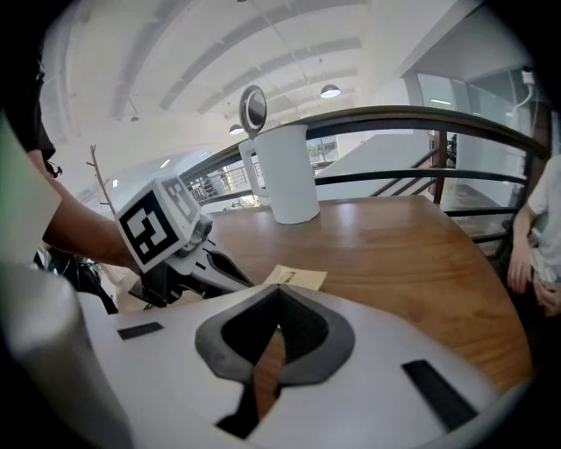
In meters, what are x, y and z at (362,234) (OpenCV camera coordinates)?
(0.167, 0.030, 0.245)

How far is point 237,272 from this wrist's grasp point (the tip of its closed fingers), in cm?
10.0

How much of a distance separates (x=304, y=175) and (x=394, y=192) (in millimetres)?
2136

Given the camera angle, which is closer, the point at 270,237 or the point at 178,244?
the point at 178,244

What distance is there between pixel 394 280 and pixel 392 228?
13.5 cm

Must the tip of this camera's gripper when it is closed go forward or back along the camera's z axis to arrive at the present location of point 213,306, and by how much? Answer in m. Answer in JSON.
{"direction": "back", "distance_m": 0.042}

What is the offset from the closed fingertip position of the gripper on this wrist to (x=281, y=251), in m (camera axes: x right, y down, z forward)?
(0.009, 0.012, 0.162)

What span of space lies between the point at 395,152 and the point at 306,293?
2221 millimetres

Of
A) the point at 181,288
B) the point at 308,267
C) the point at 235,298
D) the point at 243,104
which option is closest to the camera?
the point at 235,298

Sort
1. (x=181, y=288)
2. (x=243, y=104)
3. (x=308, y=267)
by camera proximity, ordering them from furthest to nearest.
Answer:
(x=243, y=104) → (x=308, y=267) → (x=181, y=288)

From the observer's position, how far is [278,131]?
0.836 ft

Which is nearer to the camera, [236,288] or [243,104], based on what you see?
[236,288]

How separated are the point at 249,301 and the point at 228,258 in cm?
12.8

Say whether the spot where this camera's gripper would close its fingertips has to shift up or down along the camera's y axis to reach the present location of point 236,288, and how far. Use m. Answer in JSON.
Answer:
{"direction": "down", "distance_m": 0.033}

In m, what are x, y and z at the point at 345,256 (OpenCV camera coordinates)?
(0.112, 0.063, 0.211)

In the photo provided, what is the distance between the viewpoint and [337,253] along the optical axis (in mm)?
221

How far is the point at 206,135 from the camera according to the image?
416.0 centimetres

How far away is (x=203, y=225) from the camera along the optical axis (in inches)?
5.94

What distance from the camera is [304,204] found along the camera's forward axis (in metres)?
0.334

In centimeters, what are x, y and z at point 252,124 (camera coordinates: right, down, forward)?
(-7.6, -25.0, 29.9)

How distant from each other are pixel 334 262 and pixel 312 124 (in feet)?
1.461

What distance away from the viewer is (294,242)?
0.930 ft

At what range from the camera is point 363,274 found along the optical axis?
0.169 meters

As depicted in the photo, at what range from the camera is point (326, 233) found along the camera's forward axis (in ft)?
0.923

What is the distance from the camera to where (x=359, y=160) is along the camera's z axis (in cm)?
160.2

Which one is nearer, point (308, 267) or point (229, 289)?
point (229, 289)

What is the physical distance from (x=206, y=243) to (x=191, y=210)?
0.059 metres
